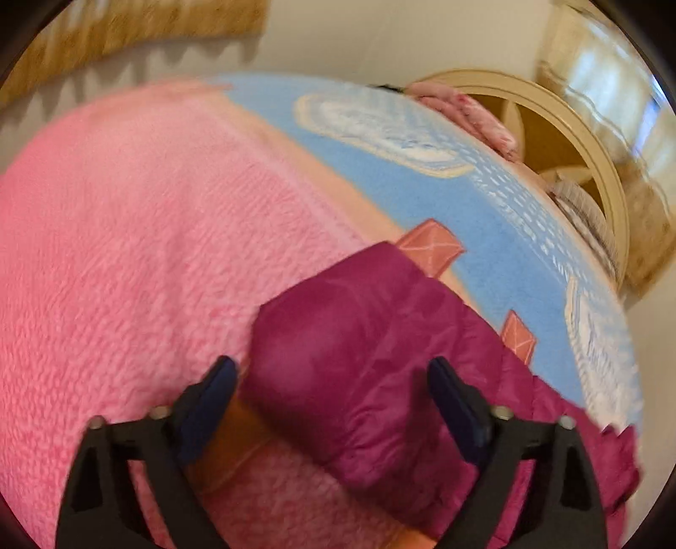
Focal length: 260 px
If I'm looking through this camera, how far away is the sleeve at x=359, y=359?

Its depth is about 111 millimeters.

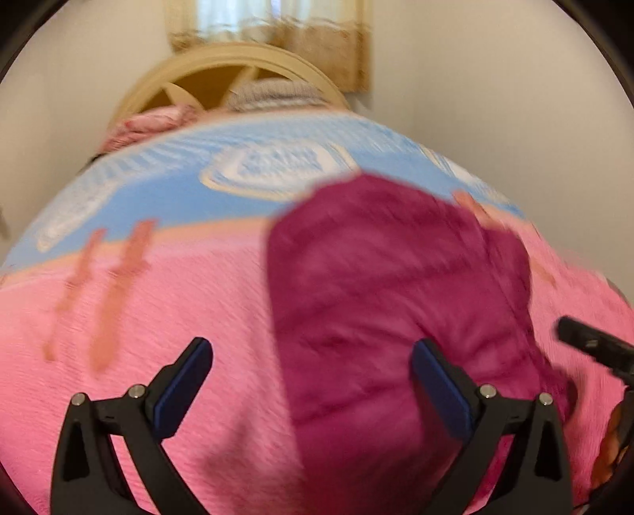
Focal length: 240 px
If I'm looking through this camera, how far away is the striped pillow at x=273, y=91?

Its depth is about 1119 millimeters.

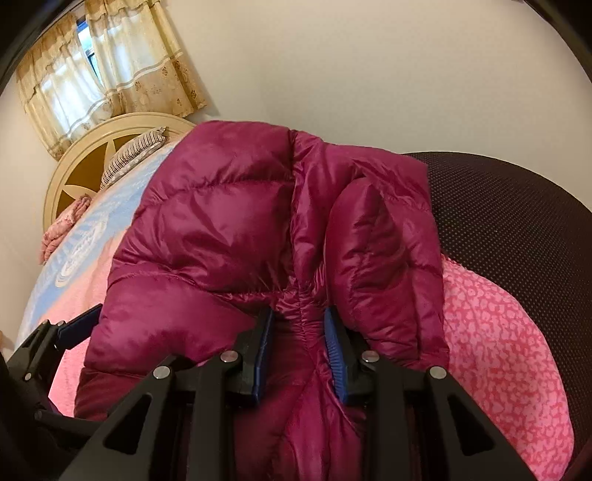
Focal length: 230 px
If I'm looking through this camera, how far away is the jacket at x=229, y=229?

Its depth is about 118 millimeters.

